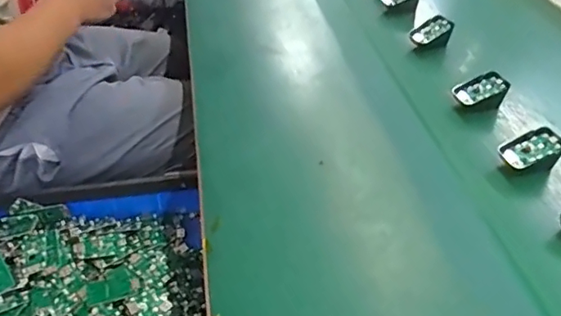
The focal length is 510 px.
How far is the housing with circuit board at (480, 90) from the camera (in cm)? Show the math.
Edges: (459, 103), (509, 82)
Physical span ≈ 7.6 cm
Apparent span = √((509 - 459)² + (103 - 82)²) = 54 px
Depth = focal length · physical span / apparent span = 510 · 7.6 / 54 = 71.8 cm
